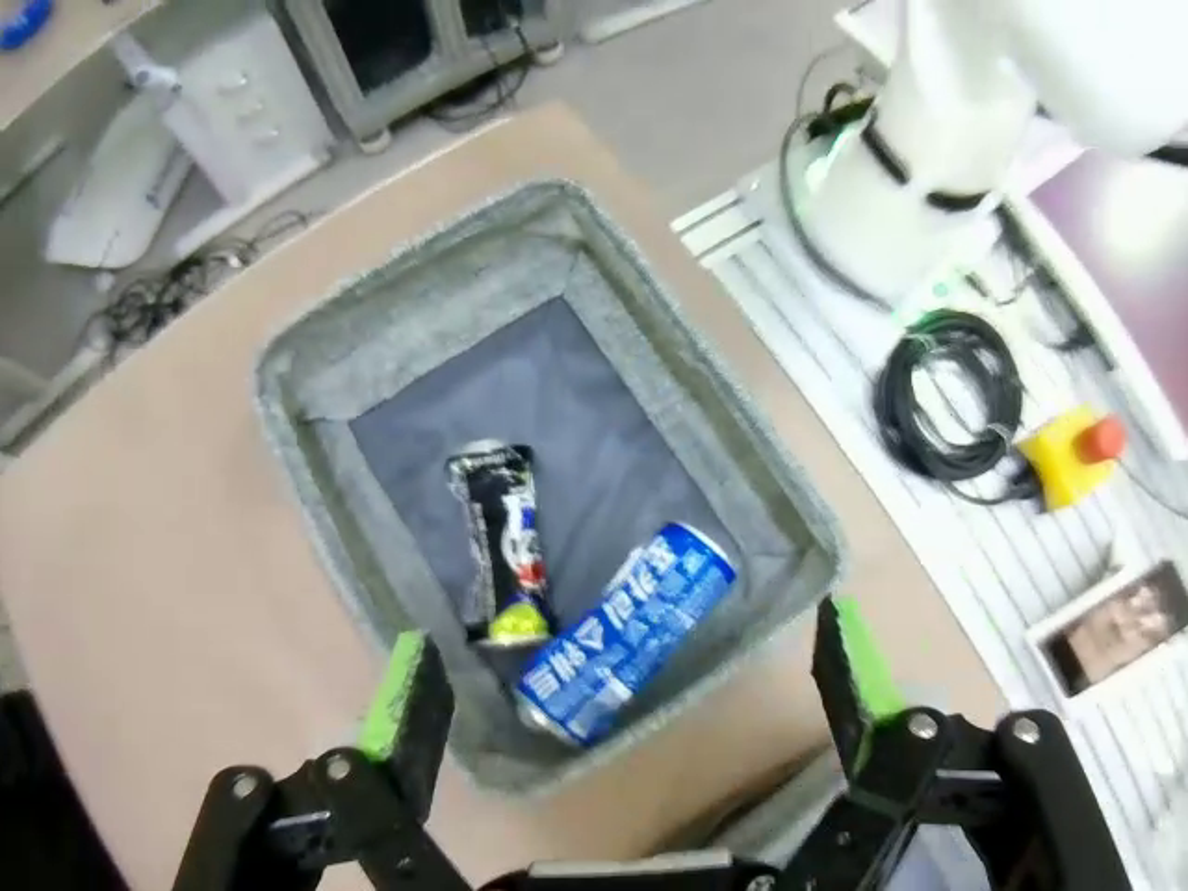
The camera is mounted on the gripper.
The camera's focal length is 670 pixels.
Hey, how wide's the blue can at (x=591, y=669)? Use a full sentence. Edge to edge, the blue can at (x=591, y=669) spans 4.7 cm.
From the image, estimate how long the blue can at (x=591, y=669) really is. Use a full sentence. The physical length of the blue can at (x=591, y=669) comes to roughly 12.8 cm.
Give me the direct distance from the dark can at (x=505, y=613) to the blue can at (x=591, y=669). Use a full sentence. The direct distance between the dark can at (x=505, y=613) and the blue can at (x=591, y=669) works out to 5.2 cm.
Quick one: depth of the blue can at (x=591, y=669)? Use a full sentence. Seen from the camera, the blue can at (x=591, y=669) lies at a depth of 32.9 cm.
